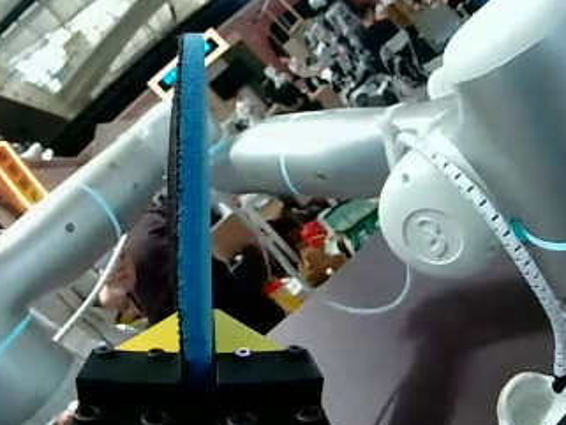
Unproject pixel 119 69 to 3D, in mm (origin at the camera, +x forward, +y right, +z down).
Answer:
(6577, -3241, -2894)

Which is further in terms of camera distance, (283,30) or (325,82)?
(283,30)

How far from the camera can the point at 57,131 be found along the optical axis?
650.6 cm

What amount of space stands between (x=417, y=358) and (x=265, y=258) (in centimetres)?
211.3

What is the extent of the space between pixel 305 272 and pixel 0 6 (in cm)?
541.1

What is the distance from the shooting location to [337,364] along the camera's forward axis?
68.4 centimetres

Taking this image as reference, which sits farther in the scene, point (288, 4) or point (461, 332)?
point (288, 4)

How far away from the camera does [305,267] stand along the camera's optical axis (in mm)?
2425

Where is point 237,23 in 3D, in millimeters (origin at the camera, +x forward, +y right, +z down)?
(6577, -775, -3676)

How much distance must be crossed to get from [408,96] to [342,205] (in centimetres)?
213.7

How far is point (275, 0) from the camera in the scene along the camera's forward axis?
6.293 metres

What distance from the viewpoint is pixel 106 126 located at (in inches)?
262.40

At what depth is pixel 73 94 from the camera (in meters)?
6.087

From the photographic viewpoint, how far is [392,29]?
349.5 cm

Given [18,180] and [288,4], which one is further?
[288,4]

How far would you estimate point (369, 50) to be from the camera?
148.32 inches

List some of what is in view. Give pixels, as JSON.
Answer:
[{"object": "insole", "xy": [193, 168]}]

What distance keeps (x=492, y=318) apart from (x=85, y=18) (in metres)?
7.037
